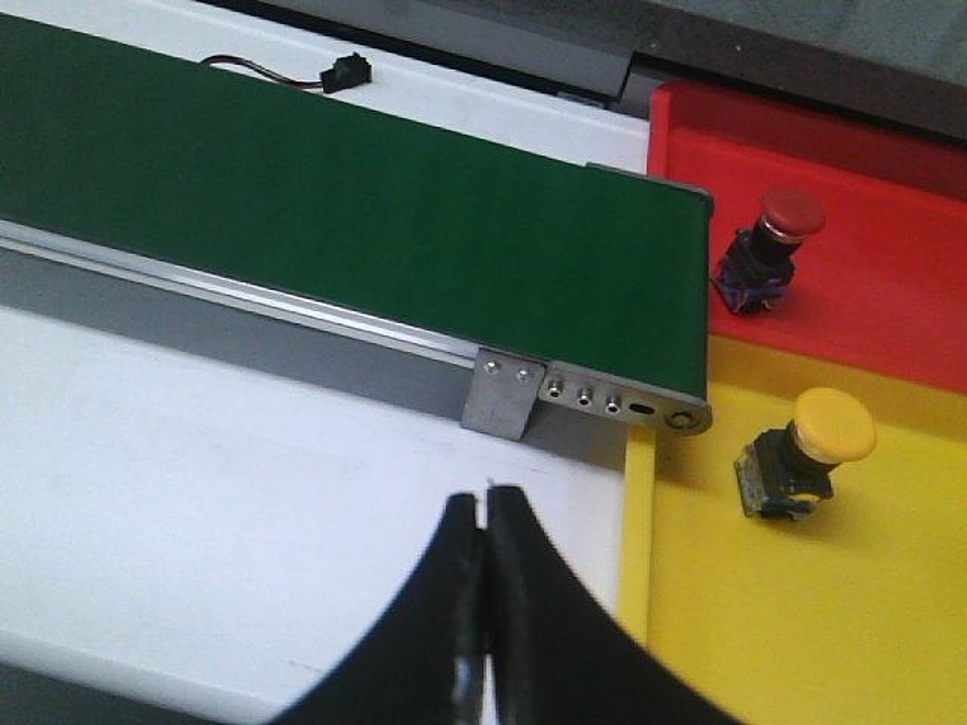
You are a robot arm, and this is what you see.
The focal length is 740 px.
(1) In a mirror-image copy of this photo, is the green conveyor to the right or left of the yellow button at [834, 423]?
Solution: right
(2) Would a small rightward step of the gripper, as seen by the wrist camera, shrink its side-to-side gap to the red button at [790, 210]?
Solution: yes
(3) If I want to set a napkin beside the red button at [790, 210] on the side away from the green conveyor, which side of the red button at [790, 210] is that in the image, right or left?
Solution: right
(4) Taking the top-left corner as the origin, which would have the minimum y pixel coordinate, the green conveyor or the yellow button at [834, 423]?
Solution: the green conveyor
